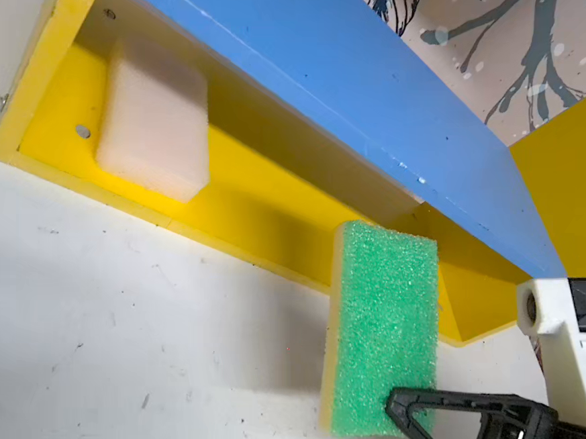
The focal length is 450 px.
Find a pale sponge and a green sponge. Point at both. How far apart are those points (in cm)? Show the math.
Pale sponge: at (154, 152), depth: about 30.1 cm
Green sponge: at (382, 328), depth: about 27.5 cm
Offset across the image: about 18.0 cm
Depth offset = 30.1 - 27.5 = 2.6 cm
Straight-line distance = sqrt(offset across the image^2 + depth offset^2) = sqrt(18.0^2 + 2.6^2) = 18.2 cm
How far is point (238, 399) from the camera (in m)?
0.30
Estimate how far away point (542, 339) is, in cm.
27.5
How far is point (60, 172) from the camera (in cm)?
27.3
